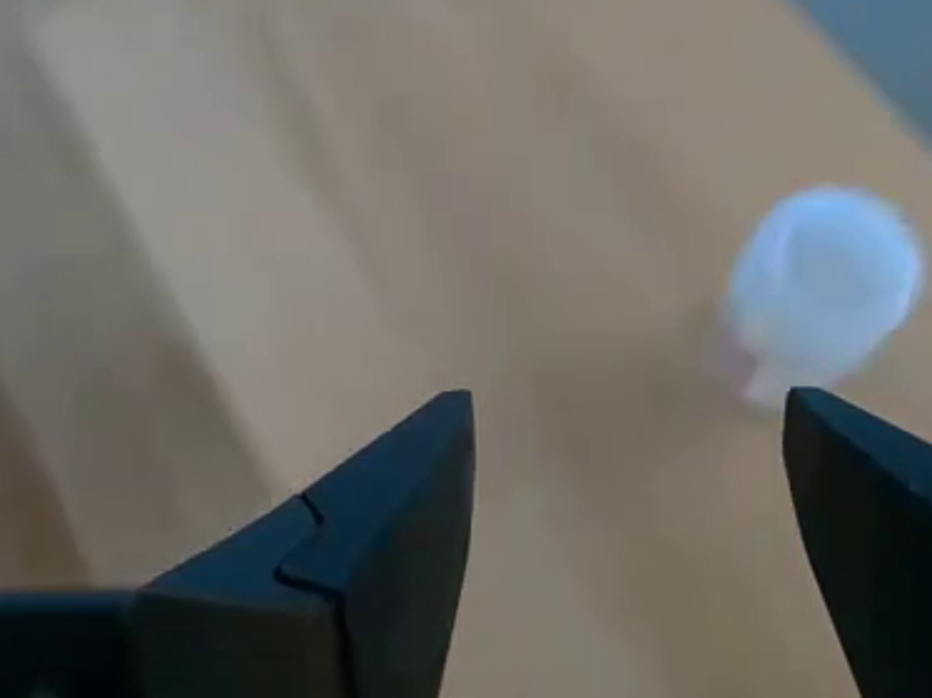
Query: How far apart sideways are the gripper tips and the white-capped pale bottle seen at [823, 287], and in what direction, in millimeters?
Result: 37 mm to the right
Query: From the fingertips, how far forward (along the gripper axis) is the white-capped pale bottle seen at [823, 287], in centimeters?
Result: 4.6 cm
